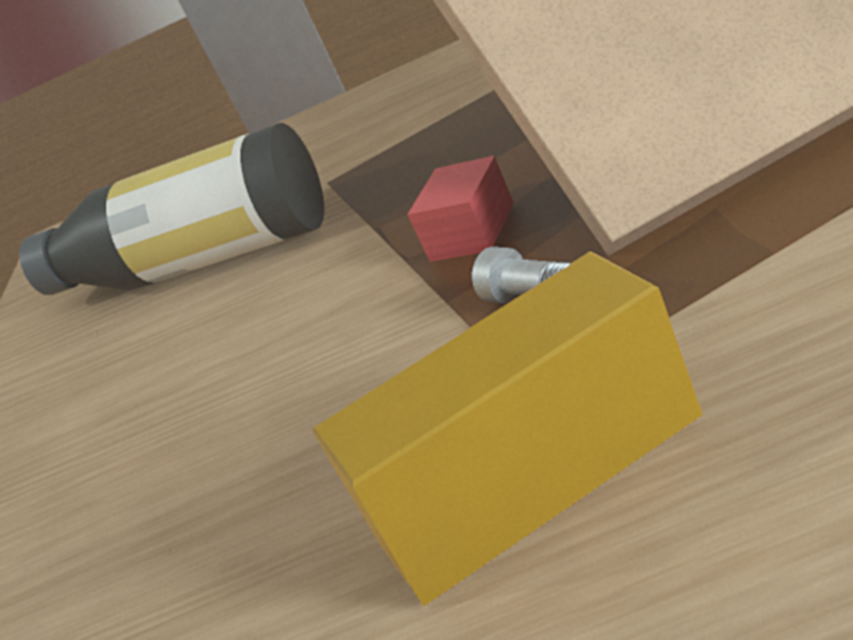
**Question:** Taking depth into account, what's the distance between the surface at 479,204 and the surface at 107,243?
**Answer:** ~7.1 inches

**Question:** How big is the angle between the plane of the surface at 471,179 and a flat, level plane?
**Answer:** ~0 deg

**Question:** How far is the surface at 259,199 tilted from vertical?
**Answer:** ~12 deg

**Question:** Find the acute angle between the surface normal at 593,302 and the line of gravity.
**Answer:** ~0 deg

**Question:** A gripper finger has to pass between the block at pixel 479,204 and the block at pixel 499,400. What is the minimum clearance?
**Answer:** ~4.2 inches

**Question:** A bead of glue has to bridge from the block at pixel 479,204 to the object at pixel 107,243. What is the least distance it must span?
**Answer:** ~2.7 inches

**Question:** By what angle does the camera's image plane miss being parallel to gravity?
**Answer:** ~29 deg

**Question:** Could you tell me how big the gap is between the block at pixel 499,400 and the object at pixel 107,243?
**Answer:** ~7.7 inches

